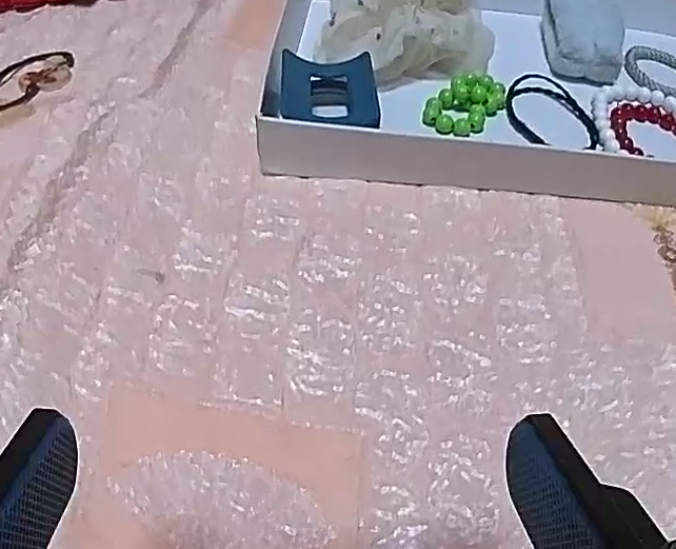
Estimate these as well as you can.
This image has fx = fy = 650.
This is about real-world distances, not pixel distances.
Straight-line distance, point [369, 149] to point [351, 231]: 4 cm.
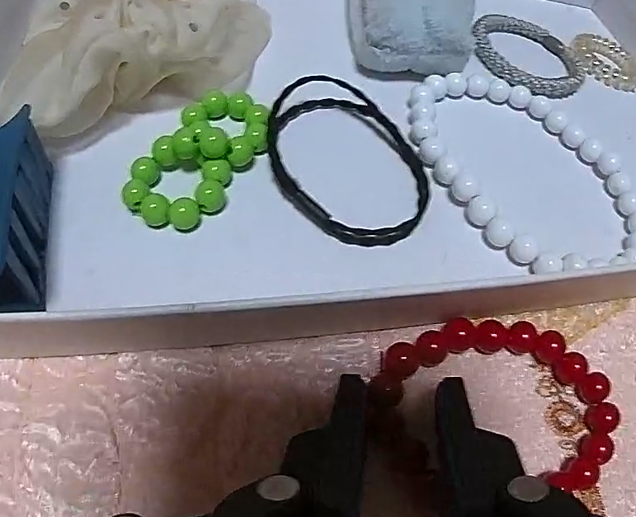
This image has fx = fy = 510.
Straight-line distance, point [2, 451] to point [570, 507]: 14 cm.
